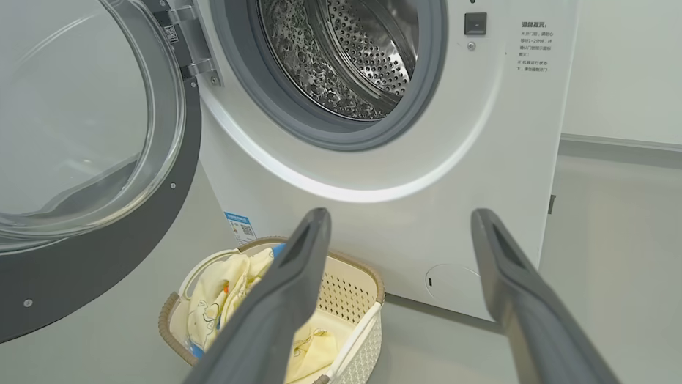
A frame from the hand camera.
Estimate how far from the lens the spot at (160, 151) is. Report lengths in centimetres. 52.2 centimetres
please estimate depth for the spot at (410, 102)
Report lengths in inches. 17.0 inches
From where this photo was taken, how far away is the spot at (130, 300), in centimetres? 78.6 centimetres
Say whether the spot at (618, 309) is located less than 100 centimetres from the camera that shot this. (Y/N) Y
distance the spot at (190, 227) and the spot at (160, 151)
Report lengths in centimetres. 52.0 centimetres
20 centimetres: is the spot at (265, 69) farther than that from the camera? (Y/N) Y
